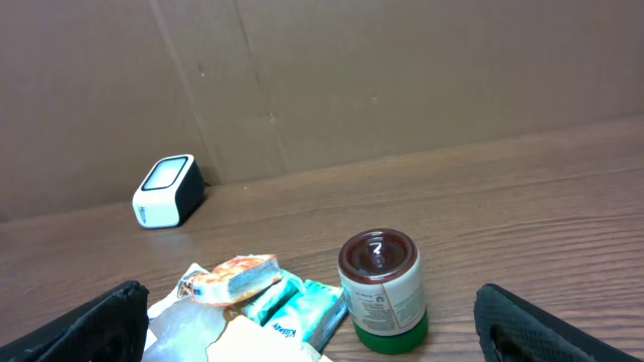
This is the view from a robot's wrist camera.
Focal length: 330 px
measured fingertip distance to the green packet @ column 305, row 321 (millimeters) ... 209
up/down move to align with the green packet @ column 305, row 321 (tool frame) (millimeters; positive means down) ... 159
